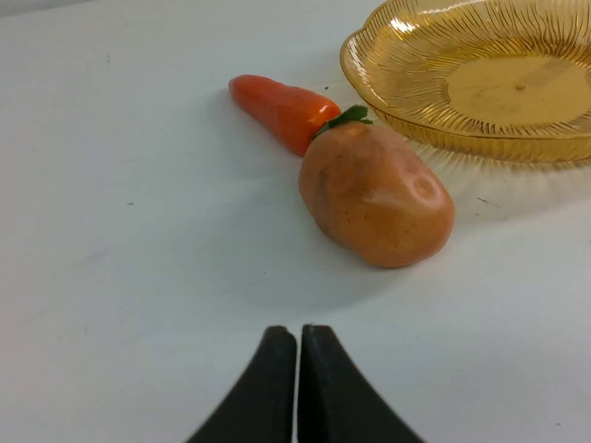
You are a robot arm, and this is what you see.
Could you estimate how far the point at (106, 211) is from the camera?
14.0 inches

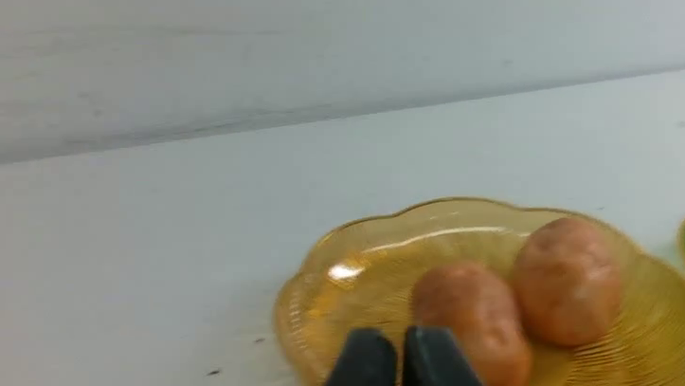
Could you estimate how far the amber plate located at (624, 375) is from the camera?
18.5 inches

